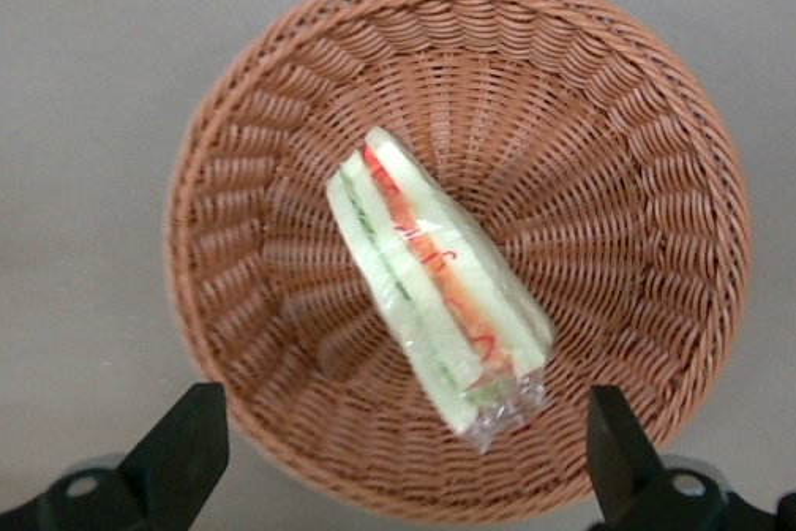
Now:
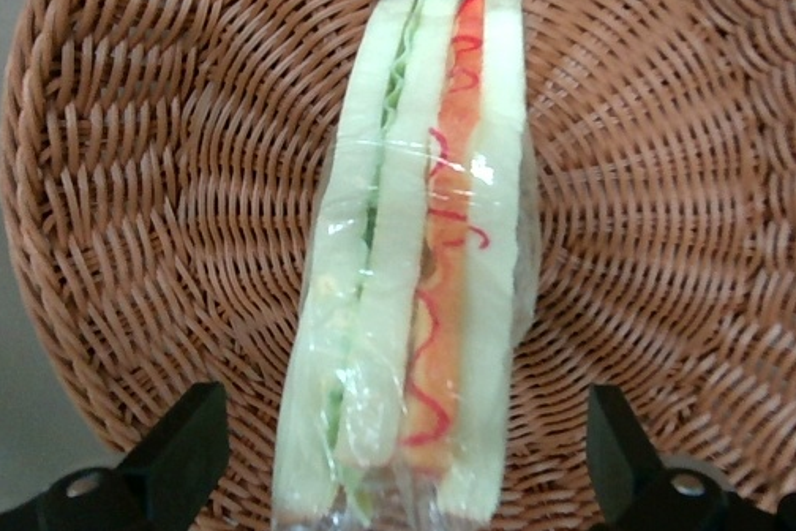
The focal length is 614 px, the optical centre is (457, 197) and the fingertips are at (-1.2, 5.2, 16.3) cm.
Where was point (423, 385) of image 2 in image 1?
[474, 334]
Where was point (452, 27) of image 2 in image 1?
[367, 171]
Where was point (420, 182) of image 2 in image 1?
[408, 253]
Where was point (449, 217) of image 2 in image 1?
[431, 258]
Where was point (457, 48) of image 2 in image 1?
[377, 179]
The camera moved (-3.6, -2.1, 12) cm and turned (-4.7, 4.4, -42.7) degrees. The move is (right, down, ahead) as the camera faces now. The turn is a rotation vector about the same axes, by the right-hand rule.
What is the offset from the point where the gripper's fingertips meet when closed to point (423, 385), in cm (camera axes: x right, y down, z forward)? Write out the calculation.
Match in image 1: (474, 334)
Lens distortion: small
Without the rotation = (474, 334) rotated by (4.7, -4.4, 42.7) degrees = (352, 246)
Disparity in y = 246 − 385 = -139 px
Pixels from centre = 246 − 197 = 49 px
Depth = (focal length × move down − pixels from centre × move ahead) ÷ disparity = (614 × (-2.1) − 49 × 12) ÷ (-139) = (-1289.4 − 588) ÷ (-139) = -1877.4 ÷ (-139) = 13.5 cm
Right of the camera = (x − centre x) × depth ÷ focal length = (423 − 457) × 13.5 ÷ 614 = -0.7 cm
Down from the camera = (y − centre y) × depth ÷ focal length = (385 − 197) × 13.5 ÷ 614 = 4.1 cm
From the fingertips = (right, down, depth) − fingertips = (-0.7, 4.1, 13.5) − (-1.2, 5.2, 16.3) = (0.5, -1.1, -2.8) cm
If I closed now, would that point be between the fingertips? maybe
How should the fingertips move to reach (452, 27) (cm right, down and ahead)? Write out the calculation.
Match in image 1: (367, 171)
Lens distortion: small
Without the rotation = (367, 171) rotated by (4.7, -4.4, 42.7) degrees = (382, 52)
Disparity in x = 382 − 452 = -70 px
Pixels from centre = 382 − 457 = -75 px
Depth = (focal length × move right − pixels from centre × move ahead) ÷ disparity = (614 × (-3.6) − (-75) × 12) ÷ (-70) = (-2210.4 − (-900)) ÷ (-70) = -1310.4 ÷ (-70) = 18.7 cm
Right of the camera = (x − centre x) × depth ÷ focal length = (452 − 457) × 18.7 ÷ 614 = -0.2 cm
Down from the camera = (y − centre y) × depth ÷ focal length = (27 − 197) × 18.7 ÷ 614 = -5.2 cm
From the fingertips = (right, down, depth) − fingertips = (-0.2, -5.2, 18.7) − (-1.2, 5.2, 16.3) = (1.0, -10.4, 2.4) cm
If I closed now, would that point be between the fingertips? no
